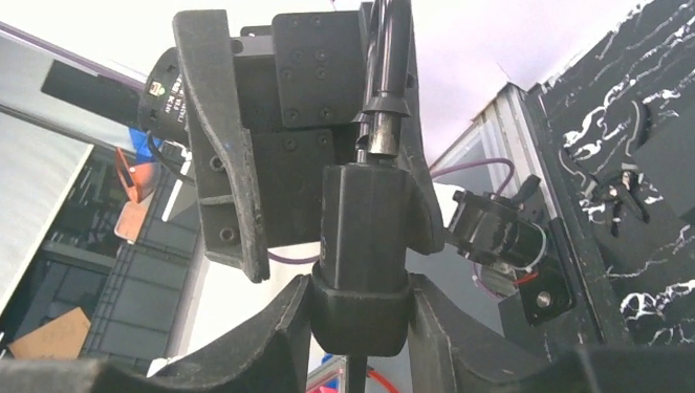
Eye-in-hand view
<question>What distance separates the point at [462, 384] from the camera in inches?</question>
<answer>The point at [462, 384] sits about 2.5in away.</answer>
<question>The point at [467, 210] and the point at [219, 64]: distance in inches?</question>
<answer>Close to 15.7in.</answer>
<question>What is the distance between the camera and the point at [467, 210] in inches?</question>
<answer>About 20.6in from the camera.</answer>
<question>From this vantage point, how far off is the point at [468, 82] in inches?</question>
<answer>30.6in, roughly.</answer>
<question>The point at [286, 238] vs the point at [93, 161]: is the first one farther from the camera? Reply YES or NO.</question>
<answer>NO</answer>
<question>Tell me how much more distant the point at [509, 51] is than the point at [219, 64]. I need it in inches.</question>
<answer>The point at [509, 51] is 21.9in farther back.</answer>
